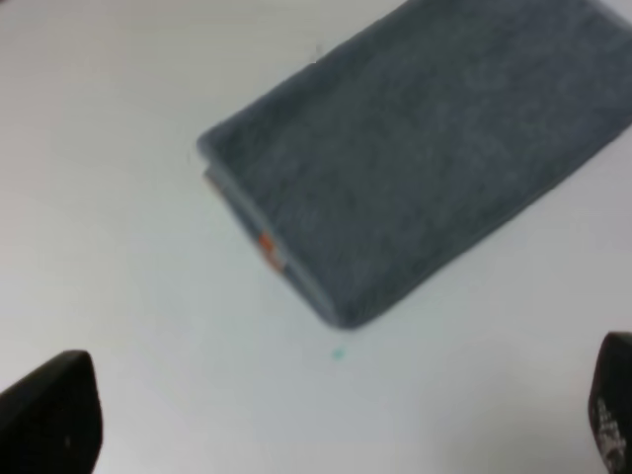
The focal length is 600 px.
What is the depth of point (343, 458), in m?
0.380
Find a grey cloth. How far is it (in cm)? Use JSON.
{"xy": [385, 158], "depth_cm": 44.1}
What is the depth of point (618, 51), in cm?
47.7
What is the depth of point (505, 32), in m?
0.483
